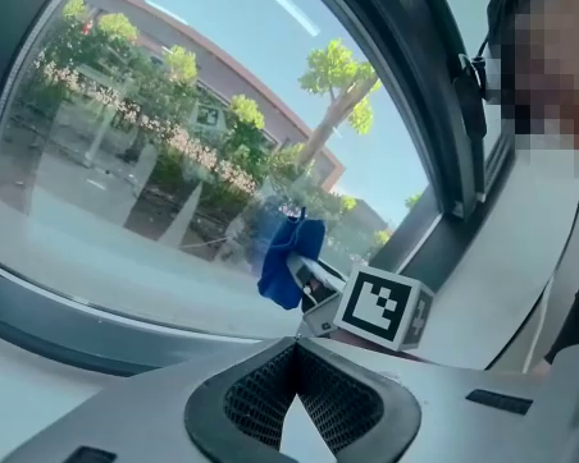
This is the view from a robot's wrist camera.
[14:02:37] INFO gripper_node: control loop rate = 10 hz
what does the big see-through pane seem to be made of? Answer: glass, it looks like
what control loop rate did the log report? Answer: 10 hz
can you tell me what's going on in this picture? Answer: a gripper with dark, textured fingers is in front of a window, with a blue cloth and a marker cube held up near the glass and plants and a building outside.
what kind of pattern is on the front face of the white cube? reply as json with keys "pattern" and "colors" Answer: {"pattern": "square fiducial-style marker", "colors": ["black", "white"]}
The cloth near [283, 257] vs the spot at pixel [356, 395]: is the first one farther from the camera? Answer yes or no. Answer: Yes.
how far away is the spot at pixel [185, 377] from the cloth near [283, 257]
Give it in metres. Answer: About 0.224 m.
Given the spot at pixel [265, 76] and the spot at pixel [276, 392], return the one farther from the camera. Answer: The spot at pixel [265, 76].
